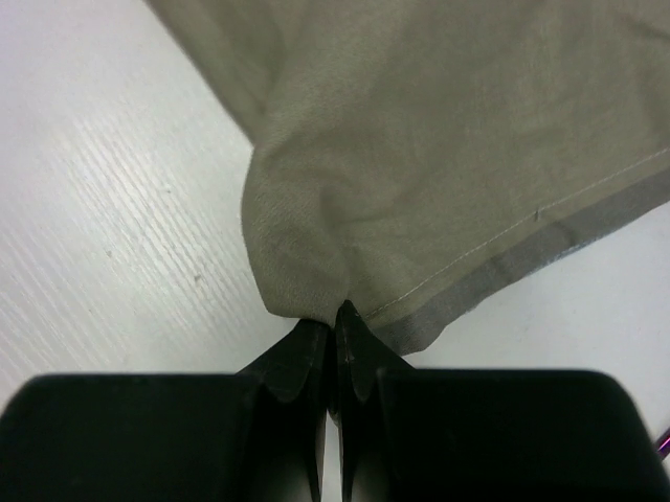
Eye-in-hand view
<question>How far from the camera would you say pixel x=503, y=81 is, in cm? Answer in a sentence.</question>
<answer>Pixel x=503, y=81 appears at a camera distance of 16.8 centimeters.</answer>
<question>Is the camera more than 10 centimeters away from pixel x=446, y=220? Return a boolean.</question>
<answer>true</answer>
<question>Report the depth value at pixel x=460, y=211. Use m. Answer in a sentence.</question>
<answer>From where the picture was taken, pixel x=460, y=211 is about 0.172 meters away.</answer>
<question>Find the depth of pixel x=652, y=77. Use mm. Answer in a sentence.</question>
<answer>Pixel x=652, y=77 appears at a camera distance of 172 millimeters.</answer>
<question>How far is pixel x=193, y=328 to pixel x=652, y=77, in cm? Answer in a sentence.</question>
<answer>A string stretched from pixel x=193, y=328 to pixel x=652, y=77 would measure 22.0 centimeters.</answer>
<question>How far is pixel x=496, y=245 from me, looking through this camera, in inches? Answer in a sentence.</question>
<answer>Pixel x=496, y=245 lies at roughly 6.9 inches from the camera.</answer>
